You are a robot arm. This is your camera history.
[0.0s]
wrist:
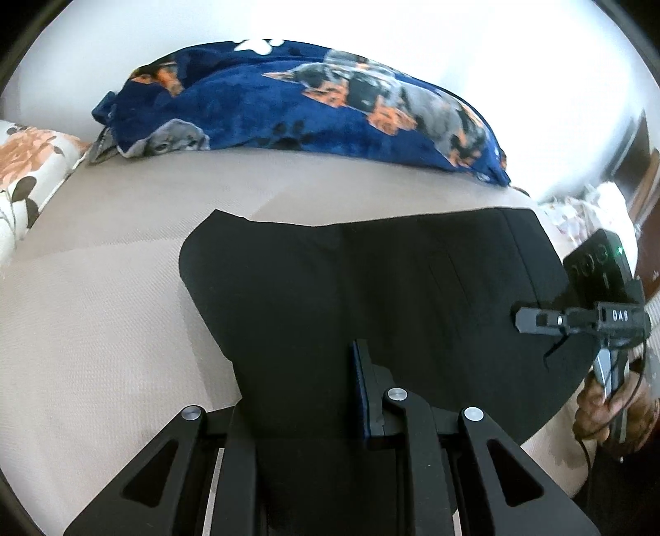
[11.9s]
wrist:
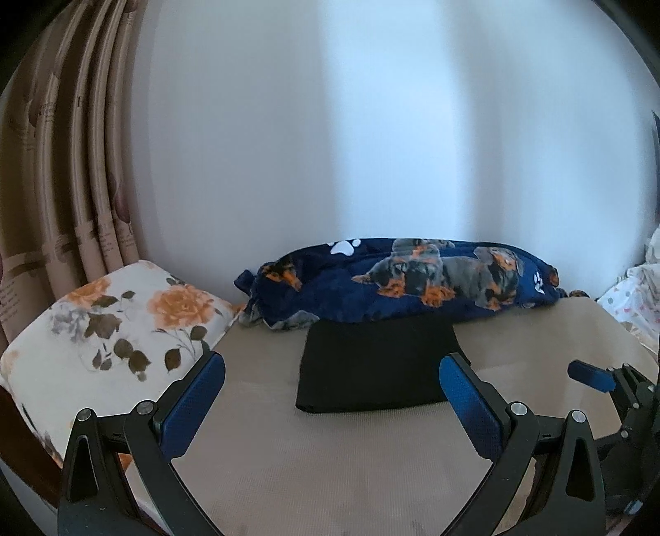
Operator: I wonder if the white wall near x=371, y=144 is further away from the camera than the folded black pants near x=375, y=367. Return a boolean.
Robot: True
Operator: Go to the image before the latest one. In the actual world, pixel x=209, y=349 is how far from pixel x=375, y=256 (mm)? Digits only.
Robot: 122
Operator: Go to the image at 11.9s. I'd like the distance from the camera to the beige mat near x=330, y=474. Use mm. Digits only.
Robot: 263
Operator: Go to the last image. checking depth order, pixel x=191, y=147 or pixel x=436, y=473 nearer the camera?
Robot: pixel x=436, y=473
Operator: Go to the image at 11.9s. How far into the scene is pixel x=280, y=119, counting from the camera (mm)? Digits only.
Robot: 567
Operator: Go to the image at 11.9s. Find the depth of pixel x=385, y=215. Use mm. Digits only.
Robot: 648
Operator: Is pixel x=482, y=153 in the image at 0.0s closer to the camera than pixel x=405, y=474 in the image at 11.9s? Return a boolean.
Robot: False
